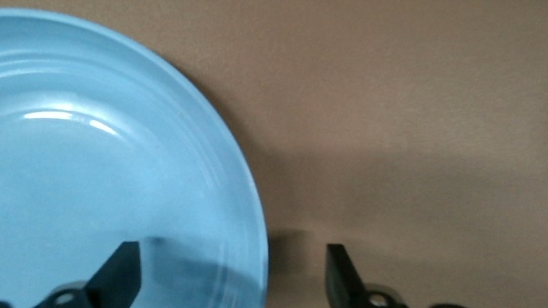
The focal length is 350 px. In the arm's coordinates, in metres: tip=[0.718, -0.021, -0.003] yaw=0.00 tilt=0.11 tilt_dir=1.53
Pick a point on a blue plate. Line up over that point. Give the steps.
Blue plate: at (96, 148)
Where the gripper would land: (236, 254)
Gap right in the picture ≈ -0.060 m
Gap up in the picture ≈ 0.051 m
Picture right, in the arm's axes = (cos(yaw), sin(yaw)) = (cos(0.00), sin(0.00)) = (1.000, 0.000)
Picture up, in the arm's axes = (-sin(yaw), cos(yaw)) = (0.000, 1.000)
Move = gap right × picture right + gap up × picture up = -0.060 × (1.000, 0.000) + 0.051 × (0.000, 1.000) = (-0.060, 0.051) m
New position = tip + move = (0.718, -0.021) + (-0.060, 0.051) = (0.658, 0.030) m
Distance to move = √((-0.060)² + 0.051²) = 0.079 m
Lined up already (within 0.02 m)? 0.079 ≥ 0.02, so no
